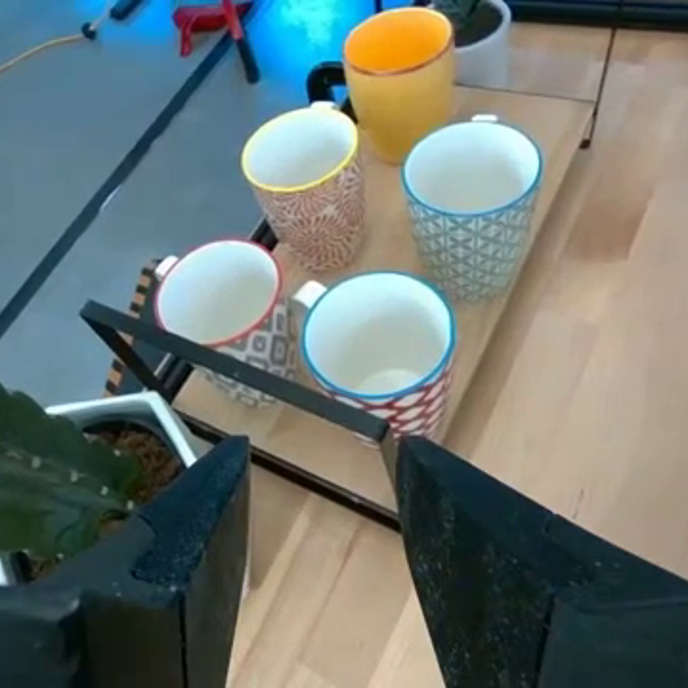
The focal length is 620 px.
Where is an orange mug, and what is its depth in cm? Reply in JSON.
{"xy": [400, 44], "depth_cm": 50.5}
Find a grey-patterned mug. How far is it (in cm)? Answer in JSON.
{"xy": [473, 171], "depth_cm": 41.6}
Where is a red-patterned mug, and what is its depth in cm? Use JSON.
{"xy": [379, 335], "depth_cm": 38.5}
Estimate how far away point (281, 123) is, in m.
0.470
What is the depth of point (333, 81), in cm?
69.1
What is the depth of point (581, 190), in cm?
54.9
